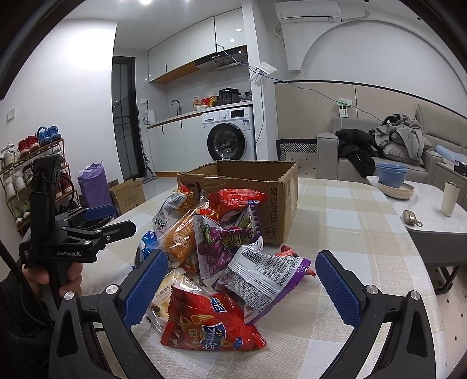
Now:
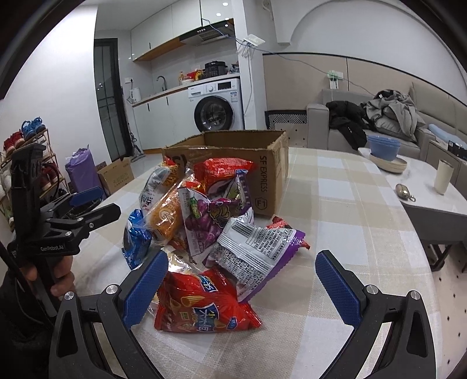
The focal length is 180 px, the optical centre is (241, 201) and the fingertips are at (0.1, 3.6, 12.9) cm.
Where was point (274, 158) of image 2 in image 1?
[284, 189]
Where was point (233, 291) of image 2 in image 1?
[240, 313]
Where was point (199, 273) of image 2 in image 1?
[209, 295]
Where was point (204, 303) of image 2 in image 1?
[213, 322]
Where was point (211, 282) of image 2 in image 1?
[220, 303]
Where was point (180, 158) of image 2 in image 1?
[194, 186]
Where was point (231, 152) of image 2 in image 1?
[244, 183]
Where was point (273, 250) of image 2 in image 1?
[281, 276]
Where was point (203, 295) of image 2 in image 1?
[212, 314]
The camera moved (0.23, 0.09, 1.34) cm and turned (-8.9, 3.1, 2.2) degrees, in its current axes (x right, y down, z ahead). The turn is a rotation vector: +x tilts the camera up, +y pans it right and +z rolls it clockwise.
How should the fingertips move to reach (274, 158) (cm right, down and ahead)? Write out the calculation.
In image 1: (284, 189)
Lens distortion: small
Without the rotation = (284, 189) rotated by (8.9, -3.1, -2.2) degrees = (274, 159)
Parallax in y = 159 - 158 = 1 px, too small to triangulate
Estimated depth ≈ 22.7 cm
Right of the camera ≈ 4.3 cm
Down from the camera ≈ -5.7 cm
Offset = (right, down, depth) - fingertips = (4.3, -5.7, 22.7) - (0.1, 3.6, 12.9) = (4.2, -9.3, 9.8) cm
If I closed now, would that point be between the fingertips? no
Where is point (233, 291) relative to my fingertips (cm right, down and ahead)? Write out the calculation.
In image 1: (240, 313)
Lens distortion: too large to triangulate
Estimated depth ≈ 16.4 cm
Right of the camera ≈ -0.8 cm
Down from the camera ≈ 8.9 cm
Offset = (right, down, depth) - fingertips = (-0.8, 8.9, 16.4) - (0.1, 3.6, 12.9) = (-0.9, 5.3, 3.5) cm
If I closed now, would that point be between the fingertips? no
